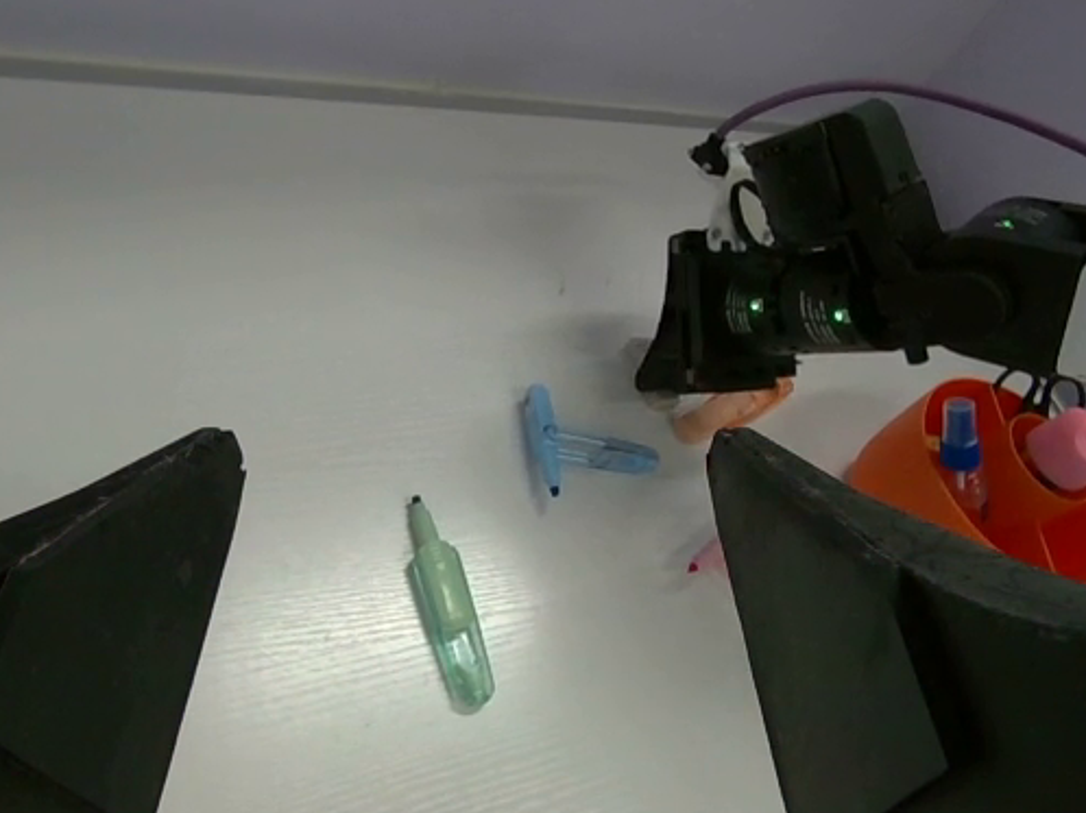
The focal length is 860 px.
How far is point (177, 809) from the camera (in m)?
0.361
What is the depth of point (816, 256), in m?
0.437
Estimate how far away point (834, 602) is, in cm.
9.6
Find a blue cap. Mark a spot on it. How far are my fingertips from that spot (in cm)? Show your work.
Where the fingertips would meet: at (472, 446), depth ≈ 14.9 cm
Blue cap: at (962, 417), depth ≈ 49.0 cm
Ahead = object depth - fingertip depth = 49.0 - 14.9 = 34.1 cm
Right of the fingertips ≈ 27.0 cm
Down from the fingertips ≈ 2.1 cm
Distance = sqrt(ahead^2 + right^2 + down^2) = sqrt(34.1^2 + 27.0^2 + 2.1^2) = 43.5 cm
